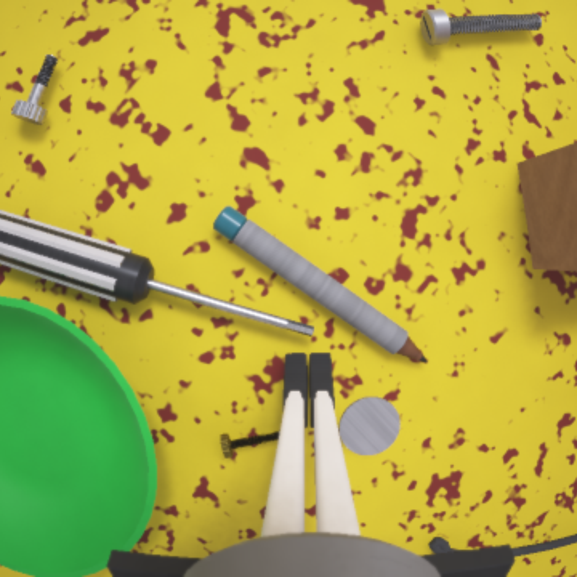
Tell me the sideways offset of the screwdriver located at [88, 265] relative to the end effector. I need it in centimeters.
7.6 cm to the left, approximately.

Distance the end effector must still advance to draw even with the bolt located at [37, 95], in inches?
Still 1.1 in.

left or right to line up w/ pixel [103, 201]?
Pretty sure it's left.

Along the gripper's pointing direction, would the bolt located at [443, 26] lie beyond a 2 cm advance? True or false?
True.

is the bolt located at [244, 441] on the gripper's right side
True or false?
False.

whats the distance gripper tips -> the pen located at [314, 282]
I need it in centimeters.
The gap is 3.3 cm.

